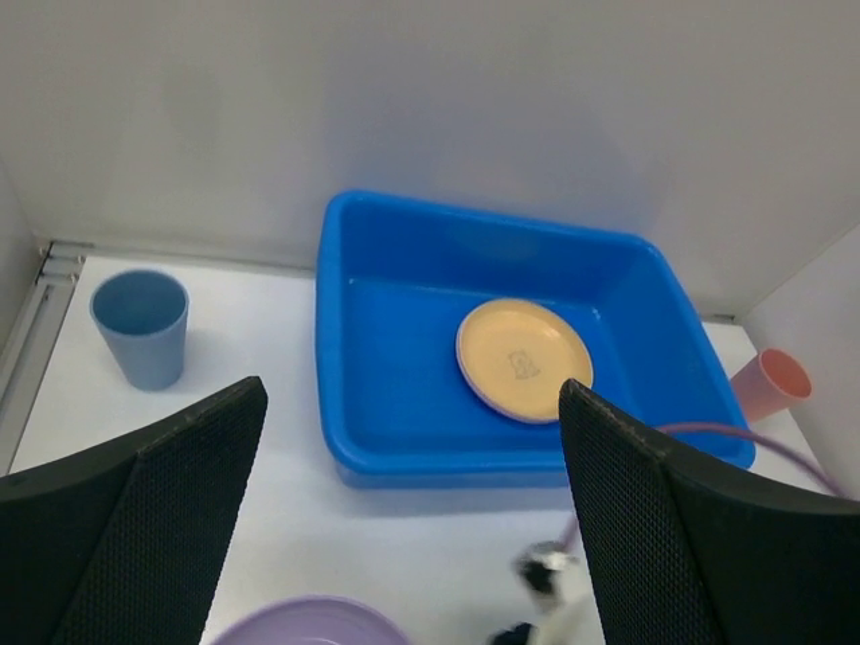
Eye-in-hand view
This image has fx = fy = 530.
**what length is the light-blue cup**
Maybe 5.2 inches.

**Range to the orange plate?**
I'd estimate 30.2 inches.

